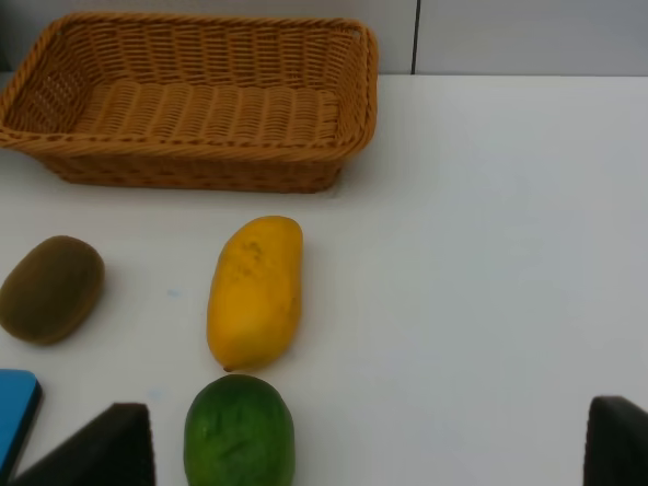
In this image, the mango @ (256, 289) sits on the gripper's left.
In this image, the depth of the mango @ (256, 289) is roughly 40.7 cm.
